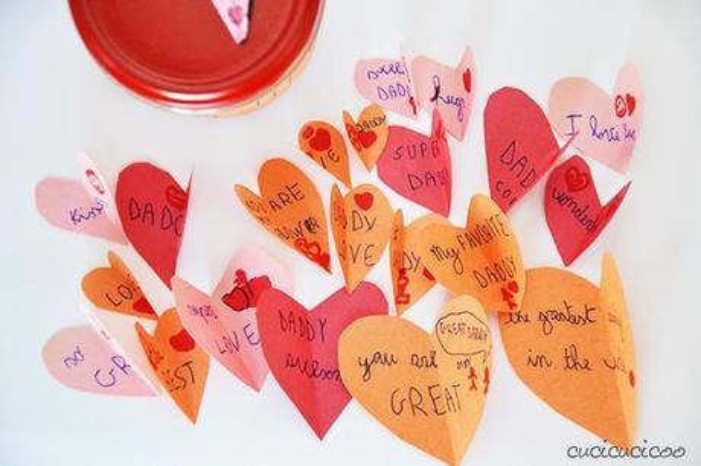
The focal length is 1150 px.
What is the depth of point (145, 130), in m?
0.497
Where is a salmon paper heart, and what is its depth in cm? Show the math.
Pixel: (576, 349)
Endpoints: (541, 268), (622, 448)
Apparent size = √((622 − 541)² + (448 − 268)²) = 197 px
Real size ≈ 7.9 cm
Distance from the camera = focal length × real size ÷ apparent size = 1150 × 7.9 ÷ 197 = 46.1 cm
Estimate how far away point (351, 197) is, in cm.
48.9
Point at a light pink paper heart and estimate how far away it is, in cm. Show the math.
Pixel: (233, 312)
Endpoints: (224, 366), (244, 248)
Apparent size = √((244 − 224)² + (366 − 248)²) = 120 px
Real size ≈ 4.8 cm
Distance from the camera = focal length × real size ÷ apparent size = 1150 × 4.8 ÷ 120 = 46.0 cm
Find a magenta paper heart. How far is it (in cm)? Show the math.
Pixel: (313, 347)
Endpoints: (317, 436), (334, 293)
Apparent size = √((334 − 317)² + (436 − 293)²) = 144 px
Real size ≈ 5.8 cm
Distance from the camera = focal length × real size ÷ apparent size = 1150 × 5.8 ÷ 144 = 46.3 cm
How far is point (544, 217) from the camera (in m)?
0.484
